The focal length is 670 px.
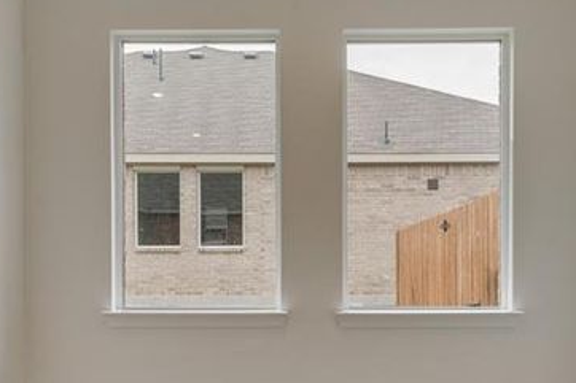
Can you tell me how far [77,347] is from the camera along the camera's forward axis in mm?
3424

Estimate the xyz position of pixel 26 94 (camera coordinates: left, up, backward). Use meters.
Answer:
(1.34, 0.48, -3.55)

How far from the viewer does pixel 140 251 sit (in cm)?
355

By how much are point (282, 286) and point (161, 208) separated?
0.77 meters

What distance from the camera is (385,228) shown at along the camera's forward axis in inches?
137

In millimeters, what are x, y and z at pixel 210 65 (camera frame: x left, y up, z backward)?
(399, 645, -3605)

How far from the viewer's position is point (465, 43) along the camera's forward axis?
359 centimetres

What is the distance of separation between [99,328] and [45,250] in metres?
0.49

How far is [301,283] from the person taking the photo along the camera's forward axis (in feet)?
11.2

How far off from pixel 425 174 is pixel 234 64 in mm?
1157

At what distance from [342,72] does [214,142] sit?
764 millimetres

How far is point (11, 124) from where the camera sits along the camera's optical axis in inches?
134

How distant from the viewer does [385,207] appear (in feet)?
11.4

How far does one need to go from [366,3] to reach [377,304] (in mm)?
1553

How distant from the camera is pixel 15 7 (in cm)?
350

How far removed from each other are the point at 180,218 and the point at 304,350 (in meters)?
0.95

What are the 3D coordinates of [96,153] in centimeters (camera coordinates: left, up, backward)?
(98, 18, -351)

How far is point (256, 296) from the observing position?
137 inches
